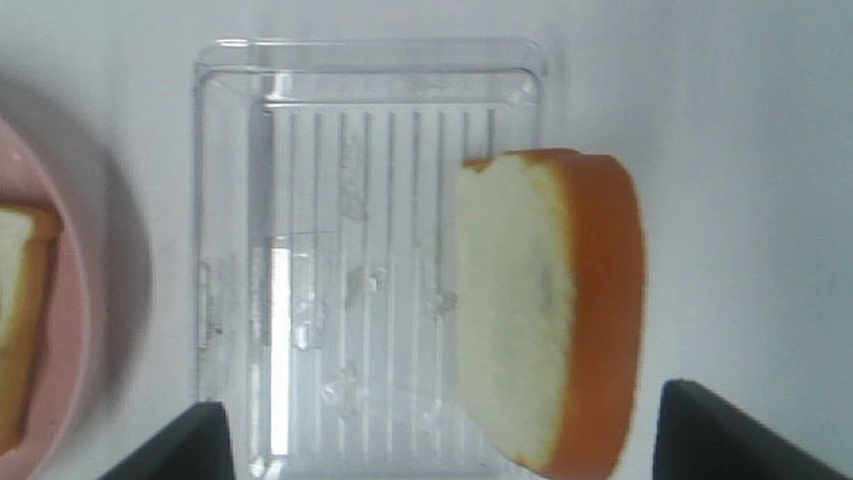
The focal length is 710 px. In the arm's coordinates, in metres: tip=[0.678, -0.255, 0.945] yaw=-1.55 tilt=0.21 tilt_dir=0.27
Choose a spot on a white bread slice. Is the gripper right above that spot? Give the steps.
White bread slice: at (14, 235)
Where the gripper would land: (442, 255)
Gap right in the image ~ -0.179 m
Gap up in the image ~ 0.009 m
Image right, in the arm's axes = (cos(yaw), sin(yaw)) = (cos(-1.55), sin(-1.55)) = (0.021, -1.000)
Image up, in the arm's axes = (-sin(yaw), cos(yaw)) = (1.000, 0.021)
Move = gap right * image right + gap up * image up = -0.179 * (0.021, -1.000) + 0.009 * (1.000, 0.021) = (0.005, 0.179) m
Goal = tip + move = (0.678, -0.255) + (0.005, 0.179) = (0.683, -0.076) m
Distance to move = sqrt(0.005**2 + 0.179**2) = 0.179 m
Lined up (within 0.02 m)? 0.179 >= 0.02, so no
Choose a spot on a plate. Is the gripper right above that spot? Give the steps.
Plate: at (12, 173)
Where the gripper would land: (442, 255)
Gap right in the image ~ -0.188 m
Gap up in the image ~ 0.034 m
Image right, in the arm's axes = (cos(yaw), sin(yaw)) = (cos(-1.55), sin(-1.55)) = (0.021, -1.000)
Image up, in the arm's axes = (-sin(yaw), cos(yaw)) = (1.000, 0.021)
Move = gap right * image right + gap up * image up = -0.188 * (0.021, -1.000) + 0.034 * (1.000, 0.021) = (0.030, 0.189) m
Goal = tip + move = (0.678, -0.255) + (0.030, 0.189) = (0.708, -0.066) m
Distance to move = sqrt(0.030**2 + 0.189**2) = 0.191 m
Lined up (within 0.02 m)? 0.191 >= 0.02, so no
